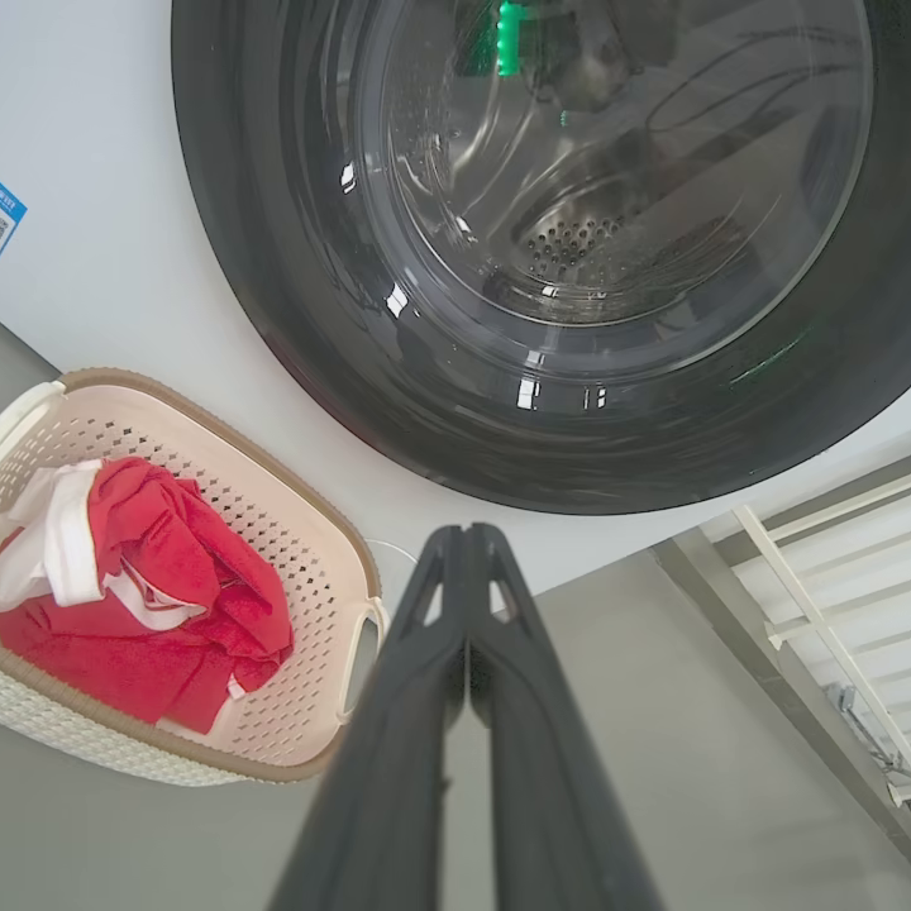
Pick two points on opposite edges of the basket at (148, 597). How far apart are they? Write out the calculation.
Physical size ≈ 26.8 cm
Endpoints: (77, 756), (227, 426)
Apparent size = √((227 - 77)² + (756 - 426)²) = 362 px
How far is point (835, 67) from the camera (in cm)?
35.0
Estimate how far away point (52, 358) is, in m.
0.521
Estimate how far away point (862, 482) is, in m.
1.540
